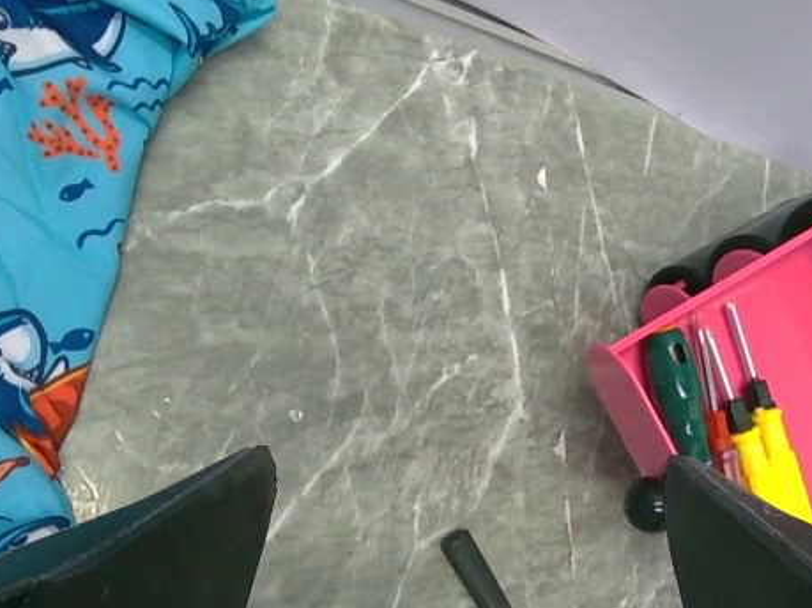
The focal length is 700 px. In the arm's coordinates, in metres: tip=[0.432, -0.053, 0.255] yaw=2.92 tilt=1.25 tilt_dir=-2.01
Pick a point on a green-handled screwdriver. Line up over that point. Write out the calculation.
Green-handled screwdriver: pixel (671, 368)
Spot straight below the gripper: (230, 541)
Gap right in the image ≈ 0.190 m
Gap up in the image ≈ 0.093 m
Image right, in the arm's axes = (cos(yaw), sin(yaw)) = (cos(2.92), sin(2.92)) = (-0.976, 0.220)
Image up, in the arm's axes = (-sin(yaw), cos(yaw)) = (-0.220, -0.976)
Move = gap right × image right + gap up × image up = 0.190 × (-0.976, 0.220) + 0.093 × (-0.220, -0.976) = (-0.206, -0.049) m
Goal = tip + move = (0.432, -0.053) + (-0.206, -0.049) = (0.226, -0.102) m
Length of the move = √((-0.206)² + (-0.049)²) = 0.212 m
Lined up to begin with (within 0.02 m)? 0.212 ≥ 0.02, so no
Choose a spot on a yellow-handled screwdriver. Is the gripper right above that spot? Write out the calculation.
Yellow-handled screwdriver: pixel (766, 416)
Spot straight below the gripper: (230, 541)
Gap right in the image ≈ 0.256 m
Gap up in the image ≈ 0.075 m
Image right, in the arm's axes = (cos(yaw), sin(yaw)) = (cos(2.92), sin(2.92)) = (-0.976, 0.220)
Image up, in the arm's axes = (-sin(yaw), cos(yaw)) = (-0.220, -0.976)
Move = gap right × image right + gap up × image up = 0.256 × (-0.976, 0.220) + 0.075 × (-0.220, -0.976) = (-0.266, -0.017) m
Goal = tip + move = (0.432, -0.053) + (-0.266, -0.017) = (0.166, -0.070) m
Length of the move = √((-0.266)² + (-0.017)²) = 0.267 m
Lined up (within 0.02 m)? 0.267 ≥ 0.02, so no
